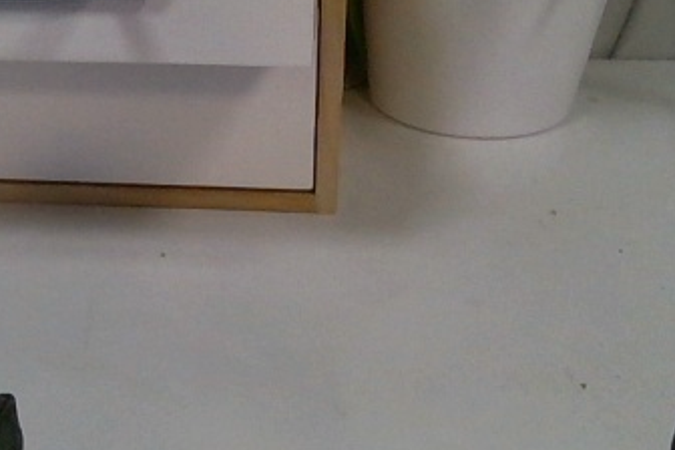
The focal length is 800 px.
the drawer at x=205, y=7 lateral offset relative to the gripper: Left by 1.2 inches
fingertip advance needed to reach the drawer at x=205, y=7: 8.7 inches
